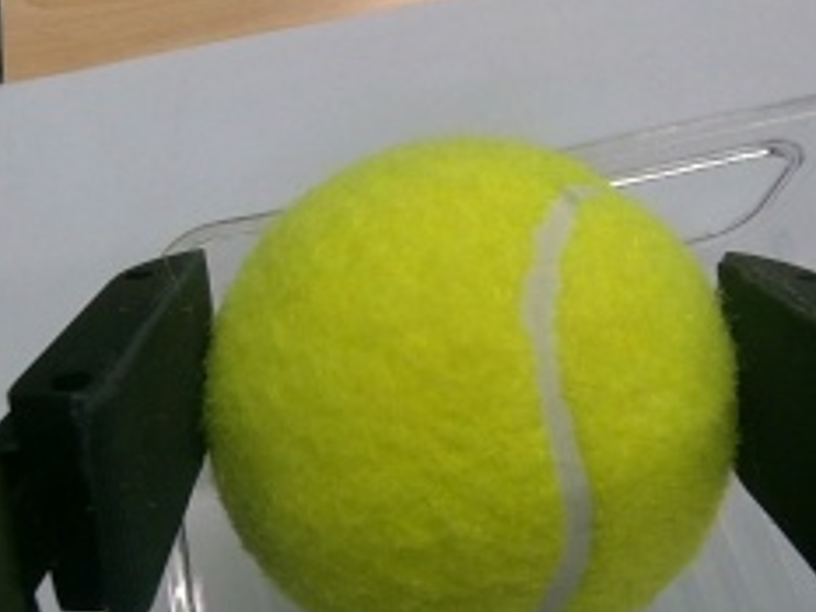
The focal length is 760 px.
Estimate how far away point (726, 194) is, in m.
0.21
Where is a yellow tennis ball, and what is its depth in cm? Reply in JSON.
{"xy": [471, 403], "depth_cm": 8.2}
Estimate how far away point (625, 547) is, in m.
0.09
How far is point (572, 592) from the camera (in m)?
0.09
